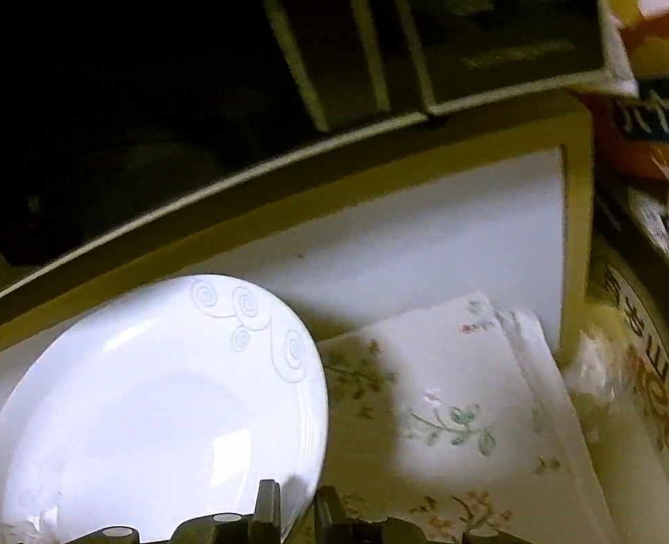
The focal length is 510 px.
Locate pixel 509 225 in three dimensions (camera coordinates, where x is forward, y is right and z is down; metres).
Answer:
(0.268, 0.095, -0.028)

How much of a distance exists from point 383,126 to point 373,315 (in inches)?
5.39

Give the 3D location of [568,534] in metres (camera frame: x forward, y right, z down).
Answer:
(0.162, 0.093, 0.095)

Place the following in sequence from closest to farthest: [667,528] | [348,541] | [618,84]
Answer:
[348,541], [618,84], [667,528]

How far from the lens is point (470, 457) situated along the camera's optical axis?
201mm

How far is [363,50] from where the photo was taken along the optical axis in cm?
14.6

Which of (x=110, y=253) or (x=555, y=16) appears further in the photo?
(x=110, y=253)

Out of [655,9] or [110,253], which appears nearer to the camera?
[110,253]

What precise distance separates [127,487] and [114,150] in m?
0.13

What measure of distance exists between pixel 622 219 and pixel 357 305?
0.982 feet

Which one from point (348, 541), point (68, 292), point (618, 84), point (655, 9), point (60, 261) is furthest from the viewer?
point (655, 9)

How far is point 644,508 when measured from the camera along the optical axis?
1.364ft

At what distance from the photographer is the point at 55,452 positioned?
0.628 feet

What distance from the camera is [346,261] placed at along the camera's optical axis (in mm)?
267

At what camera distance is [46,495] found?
17.9cm

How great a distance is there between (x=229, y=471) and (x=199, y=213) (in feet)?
0.44

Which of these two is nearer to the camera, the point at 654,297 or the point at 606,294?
the point at 654,297

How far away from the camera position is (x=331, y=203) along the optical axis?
24.4cm

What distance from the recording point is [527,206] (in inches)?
10.30

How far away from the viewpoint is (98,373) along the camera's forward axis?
20.9 cm

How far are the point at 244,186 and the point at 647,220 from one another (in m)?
0.37

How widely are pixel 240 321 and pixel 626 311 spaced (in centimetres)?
42.7

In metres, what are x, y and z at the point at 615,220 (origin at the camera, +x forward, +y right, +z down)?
(0.435, 0.268, -0.061)
